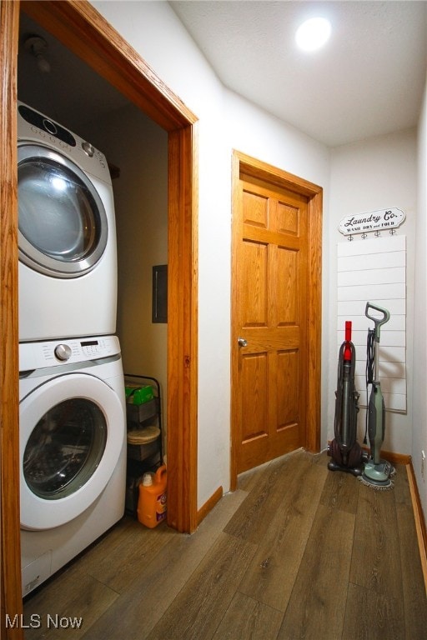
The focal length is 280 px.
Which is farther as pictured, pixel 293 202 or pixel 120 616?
pixel 293 202

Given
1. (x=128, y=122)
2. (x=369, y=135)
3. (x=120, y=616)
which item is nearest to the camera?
(x=120, y=616)

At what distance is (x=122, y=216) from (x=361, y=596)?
7.41 ft

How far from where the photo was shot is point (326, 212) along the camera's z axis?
2328 millimetres

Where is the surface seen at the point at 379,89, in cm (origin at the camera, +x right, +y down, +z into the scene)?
(101, -141, 170)

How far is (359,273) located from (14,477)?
2392 millimetres

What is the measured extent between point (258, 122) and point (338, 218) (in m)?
0.99

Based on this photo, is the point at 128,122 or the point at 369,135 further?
the point at 369,135

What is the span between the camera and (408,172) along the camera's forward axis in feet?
6.84

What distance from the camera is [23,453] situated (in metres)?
0.97

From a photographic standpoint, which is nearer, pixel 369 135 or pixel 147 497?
pixel 147 497

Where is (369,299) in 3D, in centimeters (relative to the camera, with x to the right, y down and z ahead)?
(123, -16, 219)

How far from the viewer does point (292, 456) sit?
2199 millimetres

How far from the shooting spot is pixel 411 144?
2076 mm

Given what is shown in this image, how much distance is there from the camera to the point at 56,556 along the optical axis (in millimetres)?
1109

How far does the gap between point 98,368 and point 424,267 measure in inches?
69.6

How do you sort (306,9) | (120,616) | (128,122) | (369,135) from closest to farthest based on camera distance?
(120,616), (306,9), (128,122), (369,135)

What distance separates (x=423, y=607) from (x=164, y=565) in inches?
40.0

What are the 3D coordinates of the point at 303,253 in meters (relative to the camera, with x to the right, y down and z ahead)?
(0.73, -0.54, 2.27)

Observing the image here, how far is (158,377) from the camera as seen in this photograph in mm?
1701

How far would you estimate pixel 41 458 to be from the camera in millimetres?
1133

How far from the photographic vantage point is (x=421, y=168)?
1.70m

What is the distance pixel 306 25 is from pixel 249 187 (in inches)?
31.4
